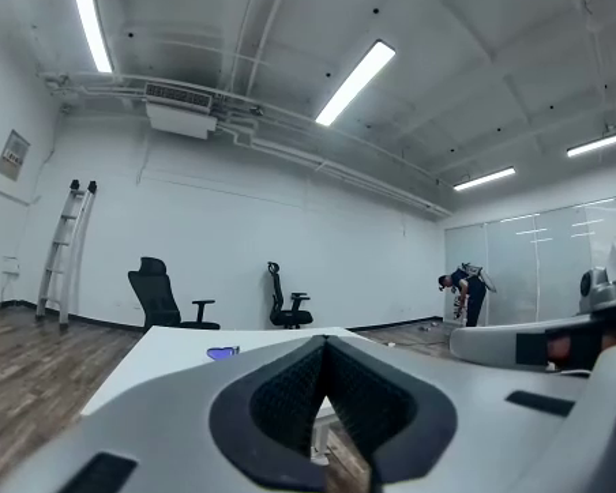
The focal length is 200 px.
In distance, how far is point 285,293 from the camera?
301.3 centimetres

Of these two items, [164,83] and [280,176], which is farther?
[280,176]

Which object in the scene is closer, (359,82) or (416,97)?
(359,82)

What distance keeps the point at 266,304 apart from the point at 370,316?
1884 mm

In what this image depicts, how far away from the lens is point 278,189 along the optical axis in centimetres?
314.1

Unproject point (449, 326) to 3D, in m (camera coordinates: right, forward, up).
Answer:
(3.002, 3.714, -1.753)

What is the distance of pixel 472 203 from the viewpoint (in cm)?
392.0

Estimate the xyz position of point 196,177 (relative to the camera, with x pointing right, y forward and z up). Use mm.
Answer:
(-1592, 2676, 967)

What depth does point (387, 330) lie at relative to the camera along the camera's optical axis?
11.322 feet

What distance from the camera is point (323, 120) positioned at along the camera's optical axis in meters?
2.13

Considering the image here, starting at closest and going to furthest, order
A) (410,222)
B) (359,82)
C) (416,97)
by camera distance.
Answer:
(359,82), (416,97), (410,222)

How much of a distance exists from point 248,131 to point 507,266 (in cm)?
526.6

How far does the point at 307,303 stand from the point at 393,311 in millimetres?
1844

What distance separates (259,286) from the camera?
2.88 m

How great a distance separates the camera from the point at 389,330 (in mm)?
3458

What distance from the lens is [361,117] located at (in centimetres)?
300.1

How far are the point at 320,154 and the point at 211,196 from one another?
6.102ft

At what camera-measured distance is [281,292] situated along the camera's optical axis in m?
2.77

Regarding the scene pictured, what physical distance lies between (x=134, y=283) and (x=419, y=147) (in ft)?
15.69

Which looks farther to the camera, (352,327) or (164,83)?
(352,327)

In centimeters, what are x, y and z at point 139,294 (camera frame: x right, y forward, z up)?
(-142.5, 147.3, -41.5)

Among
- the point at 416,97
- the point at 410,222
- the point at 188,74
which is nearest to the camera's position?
the point at 188,74

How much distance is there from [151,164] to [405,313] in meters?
5.14
